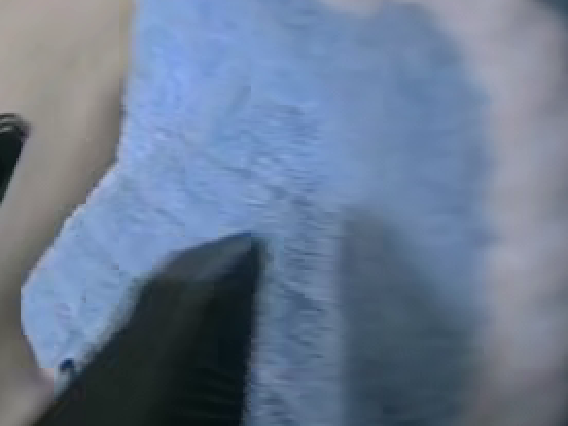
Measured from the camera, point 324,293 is 0.097 metres away.
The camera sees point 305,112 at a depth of 0.101 metres.
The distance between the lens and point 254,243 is 0.098 metres.
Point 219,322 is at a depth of 0.080 metres.
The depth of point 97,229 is 0.150 metres.
